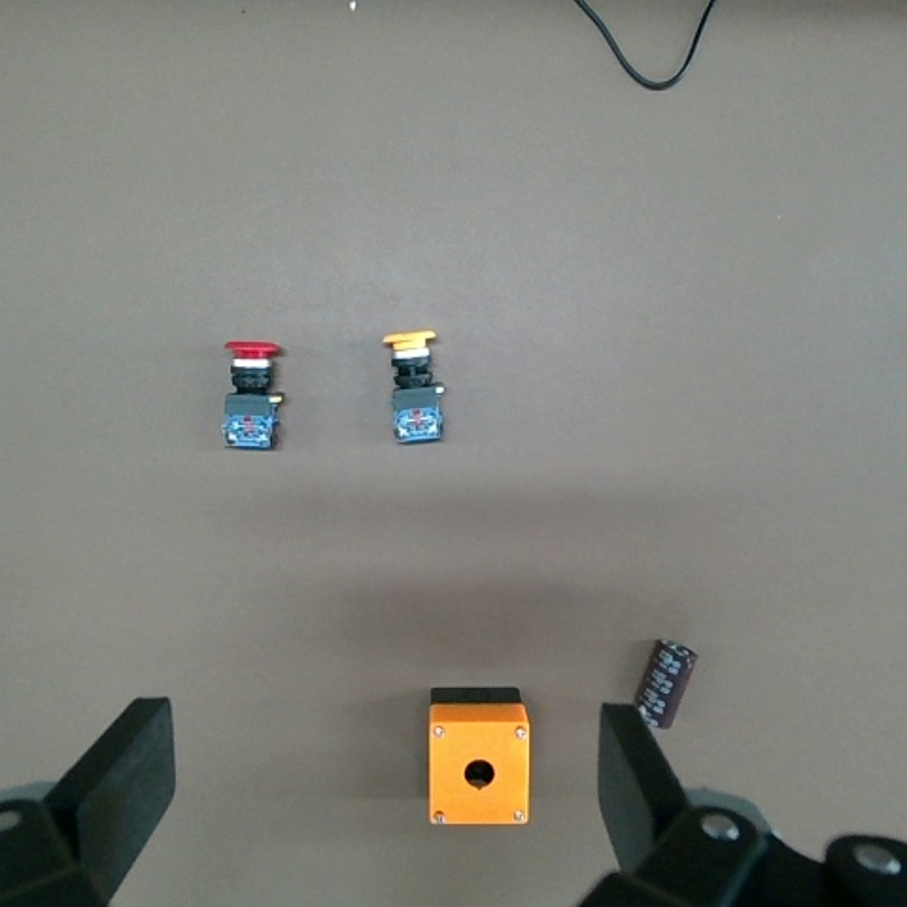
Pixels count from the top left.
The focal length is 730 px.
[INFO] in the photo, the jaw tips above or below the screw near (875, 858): above
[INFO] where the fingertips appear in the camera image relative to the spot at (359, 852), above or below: above
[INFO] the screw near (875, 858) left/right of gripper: right
